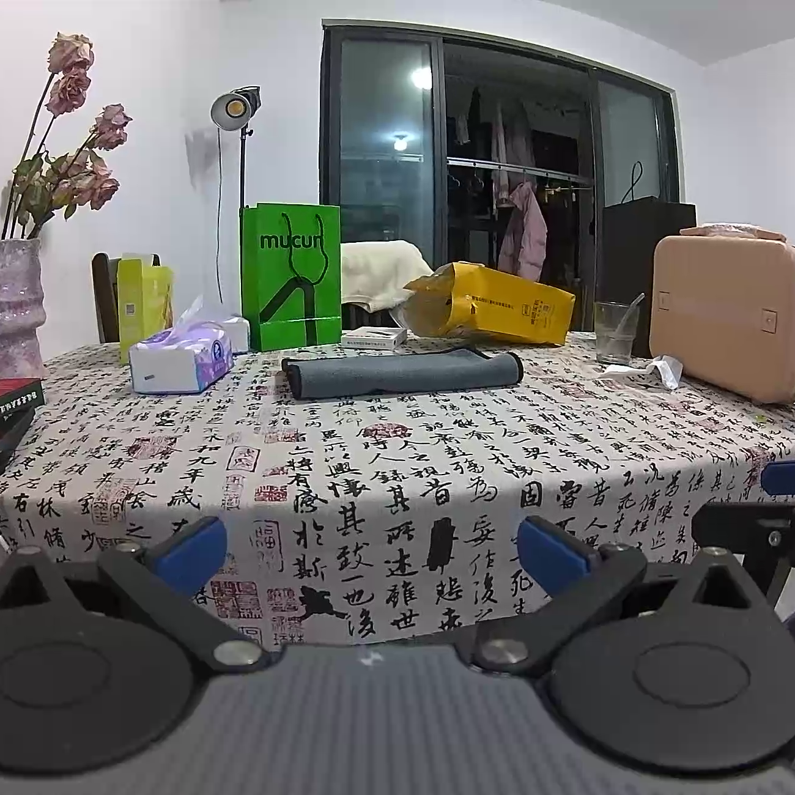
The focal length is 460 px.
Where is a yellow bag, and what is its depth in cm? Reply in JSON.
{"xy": [498, 303], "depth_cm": 78.6}
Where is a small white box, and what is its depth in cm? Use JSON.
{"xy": [373, 338], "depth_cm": 81.4}
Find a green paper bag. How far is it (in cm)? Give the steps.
Position in the image: (290, 275)
Edges: (241, 278), (340, 275)
Span in the image = √((340 - 241)² + (278 - 275)²) = 99 px
Real span ≈ 18.8 cm
Depth = focal length · real span / span in the image = 460 · 18.8 / 99 = 87.4 cm
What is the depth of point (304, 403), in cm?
49.5
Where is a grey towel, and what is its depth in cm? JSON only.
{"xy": [403, 375], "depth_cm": 52.9}
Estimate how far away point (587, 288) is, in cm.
378.5
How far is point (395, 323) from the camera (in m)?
1.758
